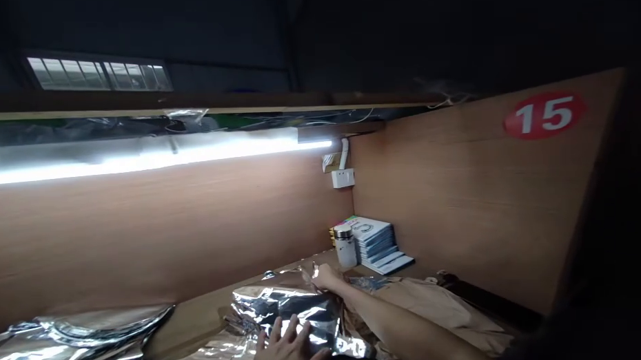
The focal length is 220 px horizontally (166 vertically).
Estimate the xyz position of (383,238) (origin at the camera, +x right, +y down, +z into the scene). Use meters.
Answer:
(0.219, 0.274, 0.754)

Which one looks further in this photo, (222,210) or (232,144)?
(222,210)

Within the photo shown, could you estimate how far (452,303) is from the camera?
0.514 metres

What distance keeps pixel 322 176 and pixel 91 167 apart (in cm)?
61.9

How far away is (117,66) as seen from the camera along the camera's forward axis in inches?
83.31

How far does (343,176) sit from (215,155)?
50.4 centimetres

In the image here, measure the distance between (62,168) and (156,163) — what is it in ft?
0.463

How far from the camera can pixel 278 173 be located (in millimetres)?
715

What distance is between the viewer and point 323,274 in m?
0.514

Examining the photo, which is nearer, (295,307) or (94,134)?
(94,134)

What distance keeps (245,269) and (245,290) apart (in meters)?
0.170

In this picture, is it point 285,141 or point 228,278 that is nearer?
point 285,141

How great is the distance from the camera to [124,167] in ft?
1.224

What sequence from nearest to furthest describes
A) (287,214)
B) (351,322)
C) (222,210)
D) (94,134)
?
(94,134) < (351,322) < (222,210) < (287,214)

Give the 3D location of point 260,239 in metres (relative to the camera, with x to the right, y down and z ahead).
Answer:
(-0.205, 0.269, 0.691)

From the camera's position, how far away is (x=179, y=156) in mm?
415

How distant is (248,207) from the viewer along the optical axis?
659 mm

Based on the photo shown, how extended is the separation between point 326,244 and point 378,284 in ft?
0.976

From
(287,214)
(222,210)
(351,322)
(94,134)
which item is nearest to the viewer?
(94,134)

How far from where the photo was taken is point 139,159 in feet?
1.248

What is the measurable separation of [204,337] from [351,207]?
0.725 meters

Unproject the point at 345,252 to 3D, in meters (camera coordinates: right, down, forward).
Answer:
(0.084, 0.330, 0.710)

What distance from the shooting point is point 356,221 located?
2.755ft
